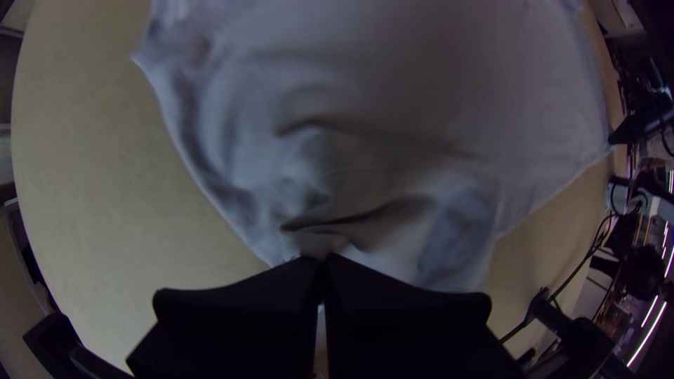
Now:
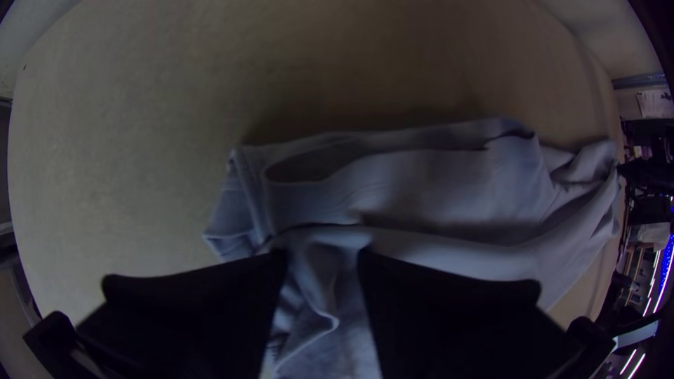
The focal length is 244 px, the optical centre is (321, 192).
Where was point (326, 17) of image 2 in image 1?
out of view
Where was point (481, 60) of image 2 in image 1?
out of view
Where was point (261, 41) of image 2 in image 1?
out of view
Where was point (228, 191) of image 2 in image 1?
moved
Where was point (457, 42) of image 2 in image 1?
out of view
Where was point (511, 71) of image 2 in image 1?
out of view
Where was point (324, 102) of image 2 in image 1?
out of view
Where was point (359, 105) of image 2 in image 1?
out of view
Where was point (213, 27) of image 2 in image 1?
out of view
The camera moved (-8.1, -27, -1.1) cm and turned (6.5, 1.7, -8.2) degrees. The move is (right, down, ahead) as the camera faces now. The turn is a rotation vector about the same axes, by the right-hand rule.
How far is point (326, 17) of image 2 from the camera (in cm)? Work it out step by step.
Same point in image 1: out of view, so can't triangulate
Depth ≈ 11.3 cm
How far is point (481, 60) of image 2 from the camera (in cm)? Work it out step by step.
Same point in image 1: out of view, so can't triangulate
Depth ≈ 13.4 cm
